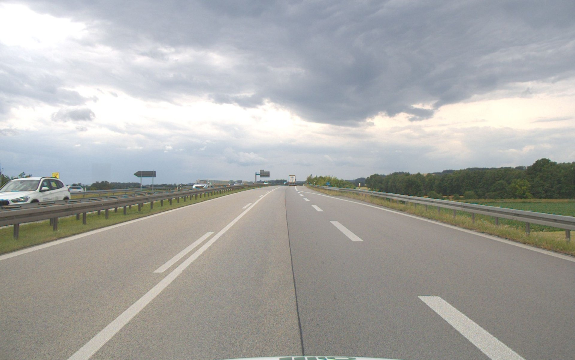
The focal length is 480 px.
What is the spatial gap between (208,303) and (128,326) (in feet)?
3.90

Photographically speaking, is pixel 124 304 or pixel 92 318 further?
pixel 124 304

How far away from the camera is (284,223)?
17.2 metres

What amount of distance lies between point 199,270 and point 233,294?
1.72m

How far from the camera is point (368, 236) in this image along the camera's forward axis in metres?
13.3

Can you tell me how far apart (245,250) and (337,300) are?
4.59 metres

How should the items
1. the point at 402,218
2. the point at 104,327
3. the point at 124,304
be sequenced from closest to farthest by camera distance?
the point at 104,327 < the point at 124,304 < the point at 402,218

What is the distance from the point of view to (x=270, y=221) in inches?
701

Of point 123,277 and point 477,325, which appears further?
point 123,277

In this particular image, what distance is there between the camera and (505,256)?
994cm

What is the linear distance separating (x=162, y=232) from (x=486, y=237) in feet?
29.9

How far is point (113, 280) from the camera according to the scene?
7.20 metres

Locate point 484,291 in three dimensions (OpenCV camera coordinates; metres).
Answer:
(2.72, 1.54, 6.84)

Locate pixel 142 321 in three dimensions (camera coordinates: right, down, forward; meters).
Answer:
(-1.63, 1.49, 5.24)

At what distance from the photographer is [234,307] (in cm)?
580

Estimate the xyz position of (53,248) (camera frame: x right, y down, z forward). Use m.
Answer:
(-5.11, 1.46, 10.34)

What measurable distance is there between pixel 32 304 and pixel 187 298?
1.84m

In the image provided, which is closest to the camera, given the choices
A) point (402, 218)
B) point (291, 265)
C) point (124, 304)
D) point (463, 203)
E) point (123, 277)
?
point (124, 304)

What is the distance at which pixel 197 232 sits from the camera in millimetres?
13910

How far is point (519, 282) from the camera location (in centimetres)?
750

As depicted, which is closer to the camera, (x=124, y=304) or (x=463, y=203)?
(x=124, y=304)

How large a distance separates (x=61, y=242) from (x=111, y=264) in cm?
344

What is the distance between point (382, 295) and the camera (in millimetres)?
6512
